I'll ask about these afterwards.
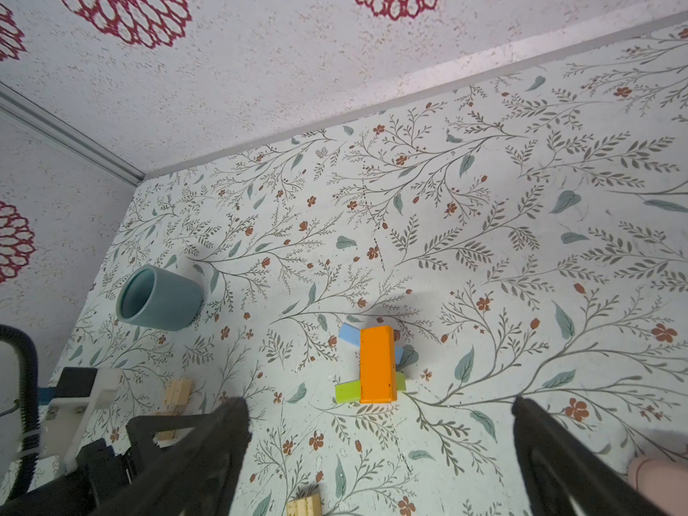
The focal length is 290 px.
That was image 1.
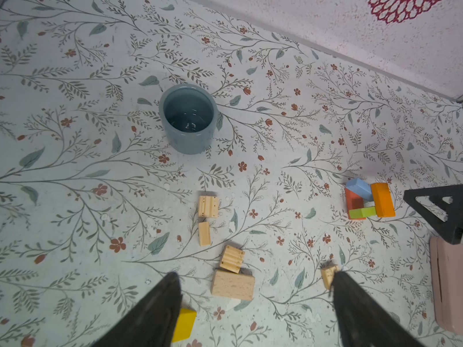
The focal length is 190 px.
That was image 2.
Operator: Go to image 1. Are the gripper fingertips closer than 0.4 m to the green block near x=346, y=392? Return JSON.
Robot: {"value": true}
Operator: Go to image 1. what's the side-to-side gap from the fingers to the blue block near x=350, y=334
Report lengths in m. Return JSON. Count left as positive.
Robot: {"left_m": 0.028}
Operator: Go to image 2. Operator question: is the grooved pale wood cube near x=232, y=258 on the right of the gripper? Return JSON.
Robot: {"value": false}
